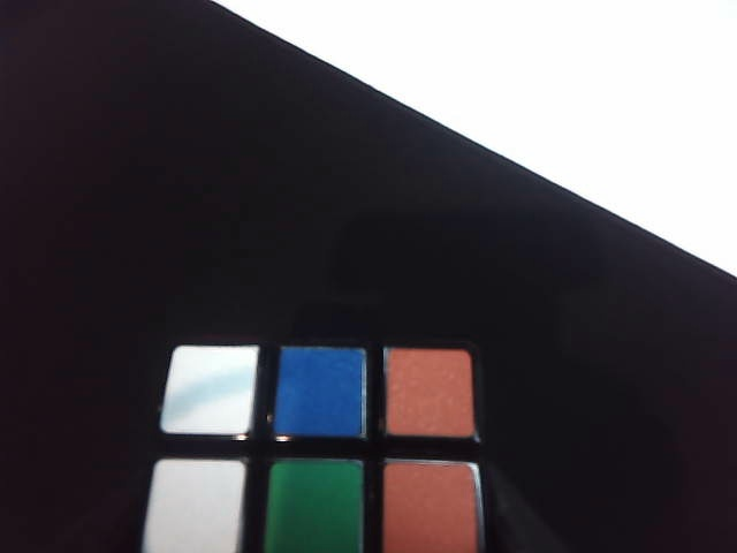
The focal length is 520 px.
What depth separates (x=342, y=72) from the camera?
0.188 meters

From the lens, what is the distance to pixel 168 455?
8.7 cm

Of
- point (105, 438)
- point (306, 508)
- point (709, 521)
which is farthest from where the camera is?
point (105, 438)

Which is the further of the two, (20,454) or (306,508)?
(20,454)

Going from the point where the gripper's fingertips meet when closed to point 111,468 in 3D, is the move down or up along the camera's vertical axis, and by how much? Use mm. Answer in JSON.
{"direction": "down", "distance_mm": 26}

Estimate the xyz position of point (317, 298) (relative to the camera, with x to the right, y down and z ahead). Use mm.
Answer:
(-19, 8, 174)

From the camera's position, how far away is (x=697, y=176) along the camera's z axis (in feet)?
0.562

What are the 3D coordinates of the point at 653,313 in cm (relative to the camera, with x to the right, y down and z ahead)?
(8.6, 1.2, 16.3)

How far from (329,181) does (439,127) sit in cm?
4.2

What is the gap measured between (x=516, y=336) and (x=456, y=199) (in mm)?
49

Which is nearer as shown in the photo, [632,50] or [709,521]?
[709,521]

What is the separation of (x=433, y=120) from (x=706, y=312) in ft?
0.349

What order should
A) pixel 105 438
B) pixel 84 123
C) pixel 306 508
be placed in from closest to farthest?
pixel 306 508 < pixel 105 438 < pixel 84 123

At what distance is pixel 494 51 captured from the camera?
7.30 inches

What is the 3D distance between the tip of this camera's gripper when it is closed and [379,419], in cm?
1.7

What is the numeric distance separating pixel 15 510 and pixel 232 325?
0.094 meters

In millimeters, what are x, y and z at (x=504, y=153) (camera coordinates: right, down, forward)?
(44, -41, 178)

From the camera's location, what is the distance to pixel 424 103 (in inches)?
7.26

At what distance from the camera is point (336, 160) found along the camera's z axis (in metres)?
0.182

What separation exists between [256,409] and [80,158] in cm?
14.9

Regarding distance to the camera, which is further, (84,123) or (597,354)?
(84,123)

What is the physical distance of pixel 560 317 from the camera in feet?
0.544

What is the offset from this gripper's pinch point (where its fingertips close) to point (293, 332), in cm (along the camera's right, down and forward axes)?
(-1.8, -1.8, 7.7)

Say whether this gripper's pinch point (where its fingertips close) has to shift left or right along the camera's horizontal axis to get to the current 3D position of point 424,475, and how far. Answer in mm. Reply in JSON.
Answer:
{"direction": "right", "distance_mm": 17}

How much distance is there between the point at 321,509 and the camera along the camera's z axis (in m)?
0.084

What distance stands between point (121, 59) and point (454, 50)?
0.123m

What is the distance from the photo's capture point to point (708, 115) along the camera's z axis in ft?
0.572
